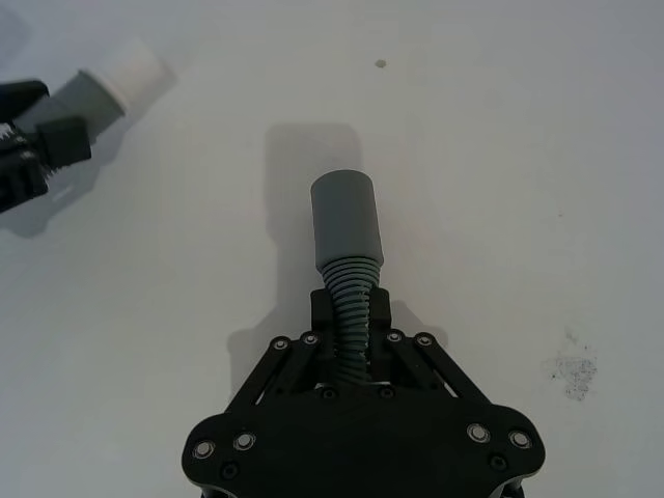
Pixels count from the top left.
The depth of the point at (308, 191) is 18.9 cm.
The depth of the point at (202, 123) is 20.2 cm.
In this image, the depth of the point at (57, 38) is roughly 22.3 cm.
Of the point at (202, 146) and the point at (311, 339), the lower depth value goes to the point at (311, 339).
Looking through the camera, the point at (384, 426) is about 10.6 cm away.
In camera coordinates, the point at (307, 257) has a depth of 18.0 cm.
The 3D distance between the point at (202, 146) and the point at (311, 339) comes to 11.1 cm.
